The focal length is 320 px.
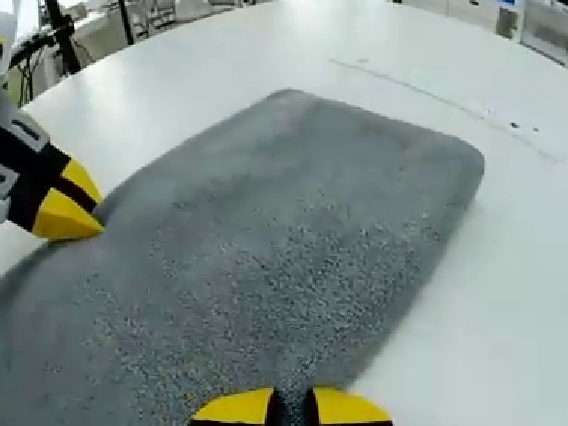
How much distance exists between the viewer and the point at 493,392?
10.9cm

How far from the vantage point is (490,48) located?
48.1cm

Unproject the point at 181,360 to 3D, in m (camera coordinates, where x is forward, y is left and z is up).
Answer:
(0.120, 0.044, -0.061)

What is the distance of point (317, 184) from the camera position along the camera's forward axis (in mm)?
184

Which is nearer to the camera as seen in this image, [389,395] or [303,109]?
[389,395]

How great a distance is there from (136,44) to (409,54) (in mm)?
536

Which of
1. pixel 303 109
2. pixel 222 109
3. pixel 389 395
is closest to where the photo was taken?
pixel 389 395

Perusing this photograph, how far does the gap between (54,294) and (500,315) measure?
24.8cm

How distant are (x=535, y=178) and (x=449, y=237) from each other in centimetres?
14.5

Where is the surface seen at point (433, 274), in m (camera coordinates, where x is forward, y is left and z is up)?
(0.155, -0.080, -0.031)

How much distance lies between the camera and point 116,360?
0.391 feet

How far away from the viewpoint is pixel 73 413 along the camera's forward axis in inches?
3.98

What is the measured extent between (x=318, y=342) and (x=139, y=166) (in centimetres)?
19.9

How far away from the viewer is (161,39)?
550 mm

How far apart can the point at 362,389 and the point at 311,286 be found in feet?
0.169

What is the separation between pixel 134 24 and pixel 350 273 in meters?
2.233

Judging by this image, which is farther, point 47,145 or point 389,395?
point 47,145

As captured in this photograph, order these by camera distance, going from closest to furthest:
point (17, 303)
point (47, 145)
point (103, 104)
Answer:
point (17, 303), point (47, 145), point (103, 104)

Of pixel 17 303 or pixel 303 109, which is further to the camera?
pixel 303 109

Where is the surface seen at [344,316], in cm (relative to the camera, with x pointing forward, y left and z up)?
(12.9, -2.6, -4.4)

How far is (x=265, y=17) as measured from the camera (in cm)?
59.0

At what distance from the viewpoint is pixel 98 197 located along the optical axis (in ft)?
0.635

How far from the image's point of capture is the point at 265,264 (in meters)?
0.149
